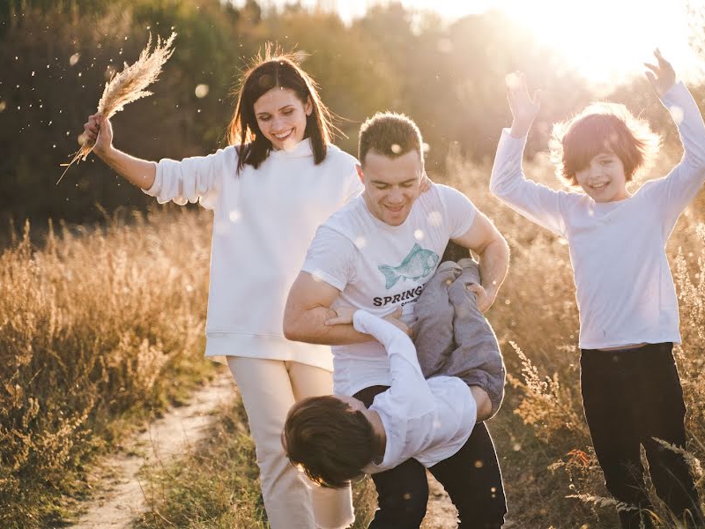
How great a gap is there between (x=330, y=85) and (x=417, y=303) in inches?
1112

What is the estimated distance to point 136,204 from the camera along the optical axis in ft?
68.5

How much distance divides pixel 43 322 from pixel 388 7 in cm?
3873

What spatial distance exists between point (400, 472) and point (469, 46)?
33.8m

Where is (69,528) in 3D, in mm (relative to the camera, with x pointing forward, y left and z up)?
(4290, 1605, -1495)

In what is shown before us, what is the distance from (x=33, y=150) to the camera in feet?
64.0

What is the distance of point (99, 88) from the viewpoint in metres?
19.3

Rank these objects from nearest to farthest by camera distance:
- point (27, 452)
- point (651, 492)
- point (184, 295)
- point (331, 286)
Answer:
point (331, 286) → point (651, 492) → point (27, 452) → point (184, 295)

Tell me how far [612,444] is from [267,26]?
1234 inches

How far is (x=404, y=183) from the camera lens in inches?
109

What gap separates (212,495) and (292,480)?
3.62 ft

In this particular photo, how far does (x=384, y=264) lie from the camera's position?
9.48 ft

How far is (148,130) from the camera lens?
68.9 feet

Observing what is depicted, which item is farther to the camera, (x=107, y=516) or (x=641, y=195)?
(x=107, y=516)

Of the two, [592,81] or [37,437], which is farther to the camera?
[592,81]

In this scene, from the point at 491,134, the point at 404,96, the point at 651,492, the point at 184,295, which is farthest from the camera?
the point at 404,96

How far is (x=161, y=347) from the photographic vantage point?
6.75 m

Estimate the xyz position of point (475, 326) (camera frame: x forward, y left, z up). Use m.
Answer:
(2.79, -0.45, -0.23)

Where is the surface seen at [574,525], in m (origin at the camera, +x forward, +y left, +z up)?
(3.80, -1.10, -1.29)

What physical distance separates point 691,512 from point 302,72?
245 cm

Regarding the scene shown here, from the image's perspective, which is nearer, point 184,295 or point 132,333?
point 132,333

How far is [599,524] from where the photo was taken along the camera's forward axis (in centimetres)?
359

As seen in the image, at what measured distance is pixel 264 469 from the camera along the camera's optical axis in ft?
11.0
